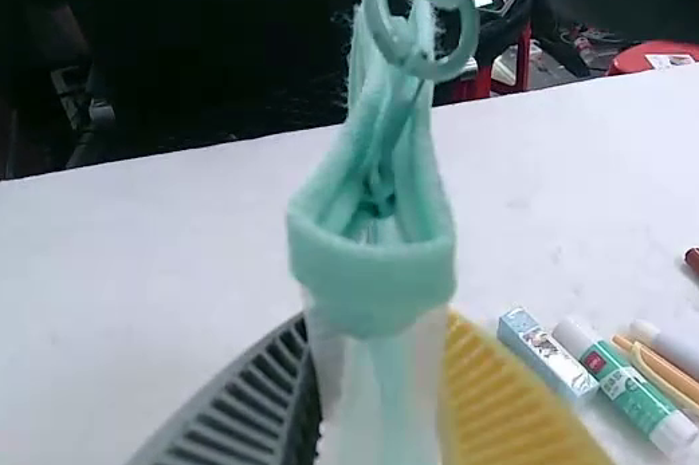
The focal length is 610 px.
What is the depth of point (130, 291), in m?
0.335
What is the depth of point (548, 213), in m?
0.384
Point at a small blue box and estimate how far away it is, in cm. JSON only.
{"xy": [544, 353], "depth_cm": 29.1}
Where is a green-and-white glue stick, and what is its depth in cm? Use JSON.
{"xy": [625, 386], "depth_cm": 27.9}
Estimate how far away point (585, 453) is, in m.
0.089
